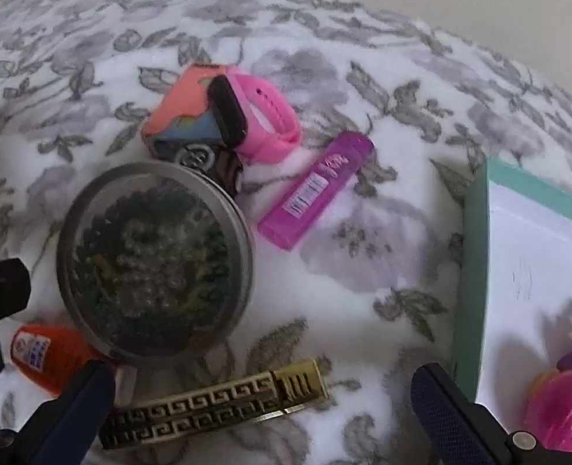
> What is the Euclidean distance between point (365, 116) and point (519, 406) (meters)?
about 0.181 m
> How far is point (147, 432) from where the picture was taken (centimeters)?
about 9.7 cm
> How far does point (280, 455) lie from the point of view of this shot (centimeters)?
about 11.3 cm
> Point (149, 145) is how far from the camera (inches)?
about 7.2 in
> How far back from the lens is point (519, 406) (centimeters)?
about 12.2 cm
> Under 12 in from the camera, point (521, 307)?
yes
